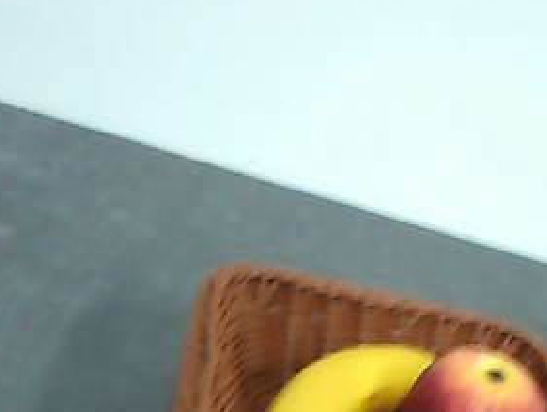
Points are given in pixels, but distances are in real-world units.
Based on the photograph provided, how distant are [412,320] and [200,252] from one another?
0.191 metres

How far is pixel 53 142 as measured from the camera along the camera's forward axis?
0.718 m

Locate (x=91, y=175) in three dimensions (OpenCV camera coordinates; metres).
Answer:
(-0.130, -0.021, 0.678)

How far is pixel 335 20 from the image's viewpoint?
70.8 centimetres

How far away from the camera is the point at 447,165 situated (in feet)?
2.443

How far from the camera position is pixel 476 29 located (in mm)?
699

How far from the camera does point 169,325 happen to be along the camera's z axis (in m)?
0.510

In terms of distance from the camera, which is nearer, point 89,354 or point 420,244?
point 89,354

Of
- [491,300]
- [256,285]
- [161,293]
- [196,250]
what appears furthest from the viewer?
[491,300]

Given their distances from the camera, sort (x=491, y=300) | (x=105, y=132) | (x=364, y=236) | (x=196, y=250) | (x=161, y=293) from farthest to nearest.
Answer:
(x=105, y=132)
(x=364, y=236)
(x=491, y=300)
(x=196, y=250)
(x=161, y=293)

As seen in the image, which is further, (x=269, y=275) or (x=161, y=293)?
(x=161, y=293)

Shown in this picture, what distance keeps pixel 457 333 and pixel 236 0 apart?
0.355m

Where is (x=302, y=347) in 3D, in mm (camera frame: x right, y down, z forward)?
(15, 74, 463)

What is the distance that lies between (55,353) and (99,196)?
0.206 meters

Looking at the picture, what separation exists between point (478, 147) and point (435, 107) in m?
0.051

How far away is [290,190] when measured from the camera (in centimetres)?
75.8

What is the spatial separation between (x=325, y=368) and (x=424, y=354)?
0.219ft

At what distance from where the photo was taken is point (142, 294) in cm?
53.5

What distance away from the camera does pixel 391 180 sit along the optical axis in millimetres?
755

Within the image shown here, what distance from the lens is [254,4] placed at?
710mm

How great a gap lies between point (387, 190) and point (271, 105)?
0.396 ft

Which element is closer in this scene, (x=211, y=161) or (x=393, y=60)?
(x=393, y=60)

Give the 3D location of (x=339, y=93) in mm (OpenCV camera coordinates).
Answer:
(54, -91, 731)
